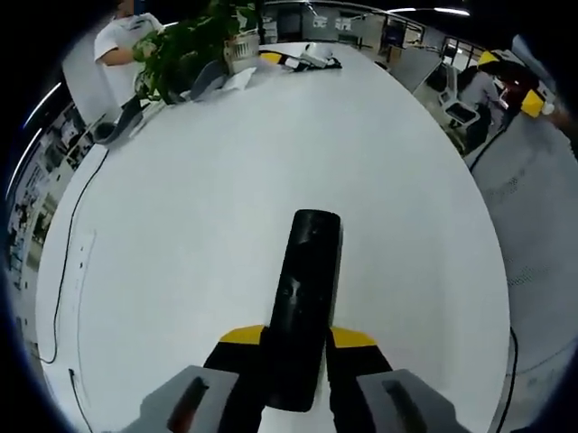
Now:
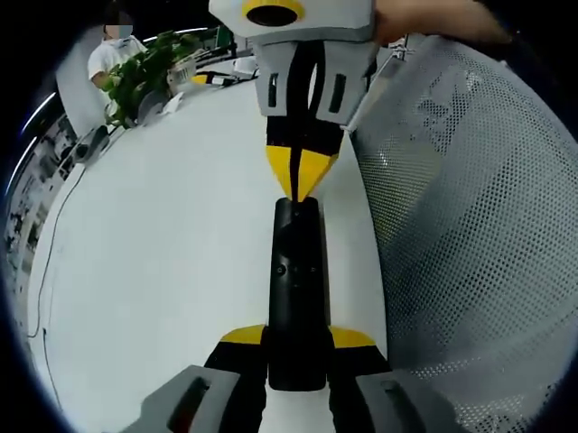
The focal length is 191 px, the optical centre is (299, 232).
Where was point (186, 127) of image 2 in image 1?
[288, 110]
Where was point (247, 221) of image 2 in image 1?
[446, 249]
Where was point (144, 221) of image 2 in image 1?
hidden
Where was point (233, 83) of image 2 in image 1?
[306, 69]
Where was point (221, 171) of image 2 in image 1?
[396, 186]
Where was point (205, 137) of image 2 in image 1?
[336, 131]
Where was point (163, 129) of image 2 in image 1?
[242, 107]
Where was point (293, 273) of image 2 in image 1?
moved
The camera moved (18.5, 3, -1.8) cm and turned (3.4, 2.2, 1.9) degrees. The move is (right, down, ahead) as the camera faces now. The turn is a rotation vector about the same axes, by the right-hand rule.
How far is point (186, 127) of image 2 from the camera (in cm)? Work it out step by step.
Same point in image 1: (288, 110)
Lens distortion: too large to triangulate
Depth by eye ≈ 27.8 cm
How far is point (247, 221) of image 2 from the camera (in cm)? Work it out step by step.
Same point in image 1: (446, 249)
Lens distortion: too large to triangulate
Depth by eye ≈ 16.8 cm
